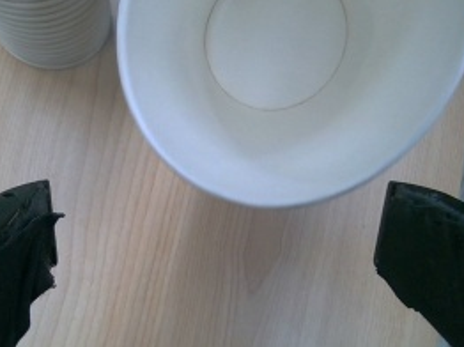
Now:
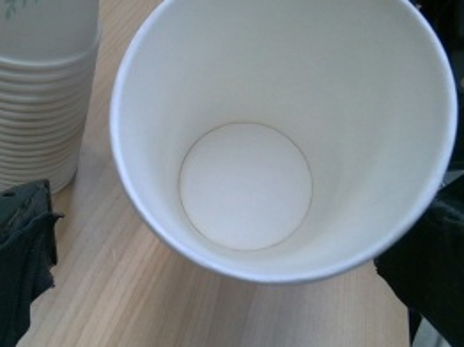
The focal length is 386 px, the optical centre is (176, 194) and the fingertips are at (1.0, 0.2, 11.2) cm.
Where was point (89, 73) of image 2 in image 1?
out of view
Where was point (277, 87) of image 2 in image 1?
out of view
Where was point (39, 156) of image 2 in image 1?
[67, 29]
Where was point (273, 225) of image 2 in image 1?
[303, 81]
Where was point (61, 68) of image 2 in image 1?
out of view
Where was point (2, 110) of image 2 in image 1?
out of view
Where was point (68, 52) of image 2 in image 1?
out of view
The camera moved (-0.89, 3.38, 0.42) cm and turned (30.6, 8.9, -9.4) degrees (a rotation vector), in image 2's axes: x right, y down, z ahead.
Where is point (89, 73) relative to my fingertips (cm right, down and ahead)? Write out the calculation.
Same point in image 1: out of view, so can't triangulate
Depth ≈ 18.8 cm
Right of the camera = (x − centre x) × depth ÷ focal length = (89 − 176) × 18.8 ÷ 386 = -4.2 cm
Down from the camera = (y − centre y) × depth ÷ focal length = (73 − 194) × 18.8 ÷ 386 = -5.9 cm
From the fingertips = (right, down, depth) − fingertips = (-4.2, -5.9, 18.8) − (1.0, 0.2, 11.2) = (-5.2, -6.1, 7.6) cm
Between the fingers? no
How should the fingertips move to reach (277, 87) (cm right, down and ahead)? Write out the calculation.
Same point in image 1: out of view, so can't triangulate
Depth ≈ 11.5 cm
Right of the camera = (x − centre x) × depth ÷ focal length = (277 − 176) × 11.5 ÷ 386 = 3.0 cm
Down from the camera = (y − centre y) × depth ÷ focal length = (87 − 194) × 11.5 ÷ 386 = -3.2 cm
From the fingertips = (right, down, depth) − fingertips = (3.0, -3.2, 11.5) − (1.0, 0.2, 11.2) = (2.0, -3.4, 0.3) cm
Between the fingers? no
